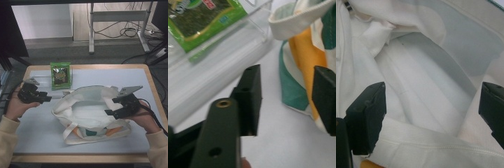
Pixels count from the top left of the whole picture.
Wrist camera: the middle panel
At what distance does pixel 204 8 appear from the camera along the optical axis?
0.774ft

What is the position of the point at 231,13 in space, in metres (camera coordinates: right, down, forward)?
(-0.030, -0.107, 0.251)

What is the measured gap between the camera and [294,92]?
0.695ft

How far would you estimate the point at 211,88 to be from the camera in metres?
0.23

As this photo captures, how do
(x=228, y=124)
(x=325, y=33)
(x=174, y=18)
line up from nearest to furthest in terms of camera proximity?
1. (x=228, y=124)
2. (x=325, y=33)
3. (x=174, y=18)

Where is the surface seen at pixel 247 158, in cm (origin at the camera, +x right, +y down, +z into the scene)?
(-0.5, 9.0, 19.8)

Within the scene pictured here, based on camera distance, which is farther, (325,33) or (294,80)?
(294,80)

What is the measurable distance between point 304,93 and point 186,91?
0.16m

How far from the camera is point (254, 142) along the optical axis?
0.674 feet

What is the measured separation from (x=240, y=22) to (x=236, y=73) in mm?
94

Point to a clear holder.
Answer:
(241, 34)

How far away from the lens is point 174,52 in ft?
0.83

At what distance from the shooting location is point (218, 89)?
0.23 meters

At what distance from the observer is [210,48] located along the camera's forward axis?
0.842 feet

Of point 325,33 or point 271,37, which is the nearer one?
point 325,33

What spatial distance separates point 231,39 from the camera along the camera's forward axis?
10.38 inches

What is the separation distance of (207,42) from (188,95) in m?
0.09

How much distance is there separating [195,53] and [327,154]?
0.23 meters
